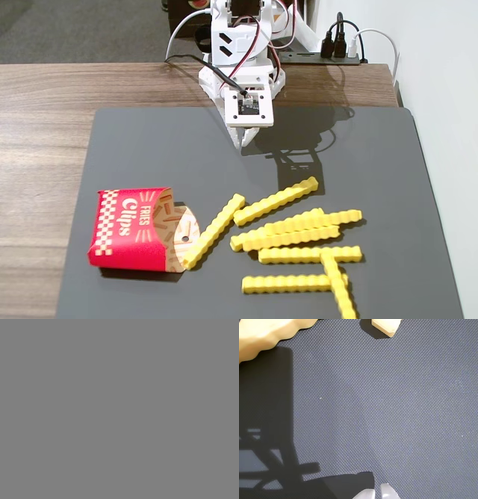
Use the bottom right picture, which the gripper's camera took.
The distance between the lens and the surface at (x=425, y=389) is 12.6 cm.
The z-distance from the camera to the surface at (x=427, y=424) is 12.3 cm.
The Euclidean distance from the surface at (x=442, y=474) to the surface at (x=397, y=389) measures 6.6 cm.
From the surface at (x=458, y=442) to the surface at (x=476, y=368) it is 5.3 cm.
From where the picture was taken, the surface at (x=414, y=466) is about 12.0 cm away.
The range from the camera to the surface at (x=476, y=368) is 13.0 cm.
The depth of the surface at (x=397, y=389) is 12.4 cm.
